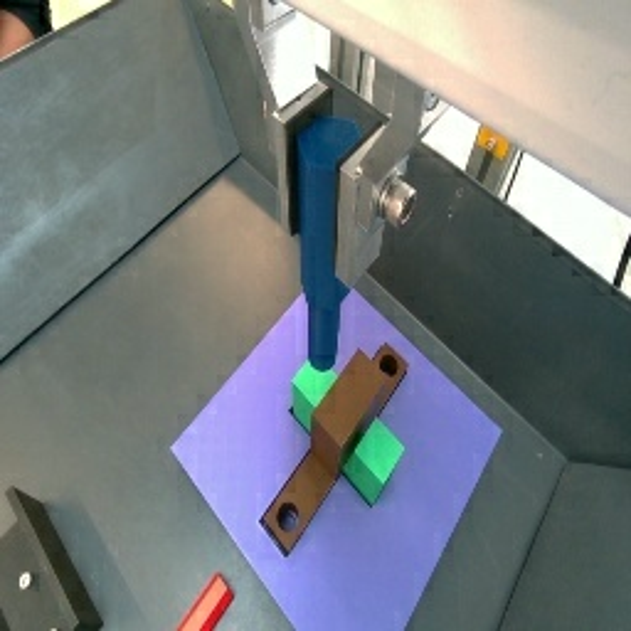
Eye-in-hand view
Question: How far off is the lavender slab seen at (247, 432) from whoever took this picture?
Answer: 0.373 metres.

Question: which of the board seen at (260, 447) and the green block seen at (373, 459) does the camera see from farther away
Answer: The board.

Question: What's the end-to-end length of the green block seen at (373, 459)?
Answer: 0.056 metres.

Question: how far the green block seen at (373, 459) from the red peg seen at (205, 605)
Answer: 0.184 metres.

